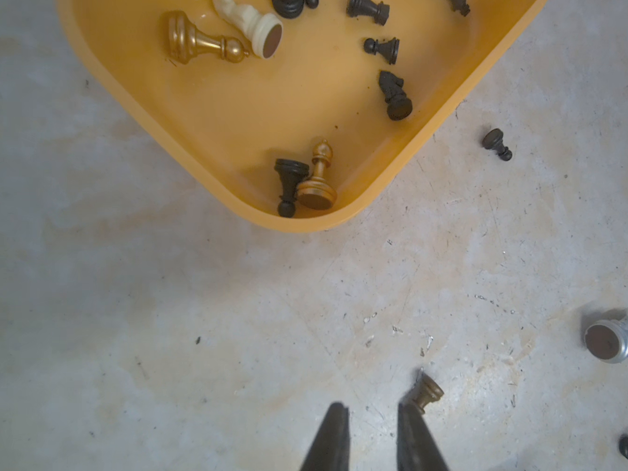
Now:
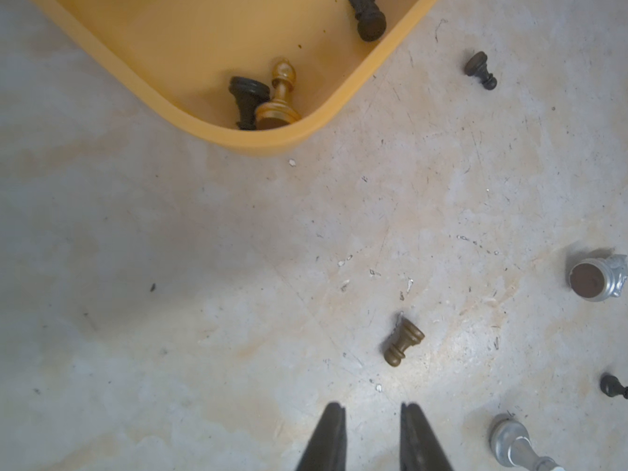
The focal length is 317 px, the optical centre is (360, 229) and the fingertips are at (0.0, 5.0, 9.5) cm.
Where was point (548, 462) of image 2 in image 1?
out of view
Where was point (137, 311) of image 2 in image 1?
[183, 362]
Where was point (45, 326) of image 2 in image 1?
[104, 373]
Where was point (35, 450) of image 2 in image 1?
out of view
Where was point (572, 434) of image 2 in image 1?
out of view
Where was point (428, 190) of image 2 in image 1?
[448, 253]
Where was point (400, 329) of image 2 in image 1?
[420, 385]
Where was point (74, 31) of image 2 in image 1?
[148, 125]
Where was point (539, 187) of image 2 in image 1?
[553, 249]
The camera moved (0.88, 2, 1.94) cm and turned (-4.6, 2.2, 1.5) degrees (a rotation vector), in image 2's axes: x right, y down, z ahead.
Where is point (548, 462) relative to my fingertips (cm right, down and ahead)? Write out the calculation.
In image 1: out of view, so can't triangulate
Estimated depth ≈ 18.9 cm
Right of the camera ≈ 11.2 cm
Down from the camera ≈ 13.0 cm
Offset = (right, down, depth) − fingertips = (11.2, 13.0, 18.9) − (0.0, 5.0, 9.5) = (11.2, 8.0, 9.4) cm
Between the fingers? no
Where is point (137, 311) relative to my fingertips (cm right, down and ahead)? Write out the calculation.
In image 1: (183, 362)
Lens distortion: small
Corrected for the turn = (183, 362) rotated by (4.6, -2.2, -1.5) degrees = (176, 340)
Shift in x = 176 − 137 = 39 px
Pixels from centre = 176 − 360 = -184 px
Depth = (focal length × move right − pixels from centre × move ahead) ÷ shift = (317 × 0.88 − (-184) × 1.94) ÷ 39 = (278.96 − (-356.96)) ÷ 39 = 635.92 ÷ 39 = 16.3 cm
Right of the camera ≈ -11.5 cm
Down from the camera ≈ 4.0 cm
Offset = (right, down, depth) − fingertips = (-11.5, 4.0, 16.3) − (0.0, 5.0, 9.5) = (-11.5, -1.0, 6.8) cm
Between the fingers? no
